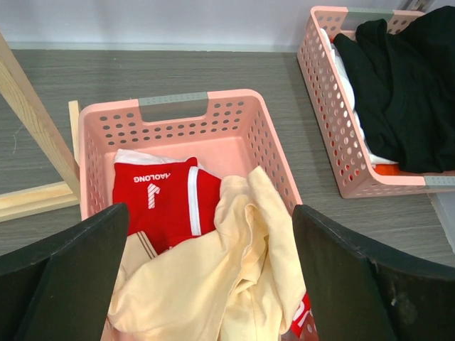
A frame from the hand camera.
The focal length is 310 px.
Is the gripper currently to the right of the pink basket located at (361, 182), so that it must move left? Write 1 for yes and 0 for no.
0
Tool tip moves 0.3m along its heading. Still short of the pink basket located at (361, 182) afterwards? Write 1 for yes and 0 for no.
0
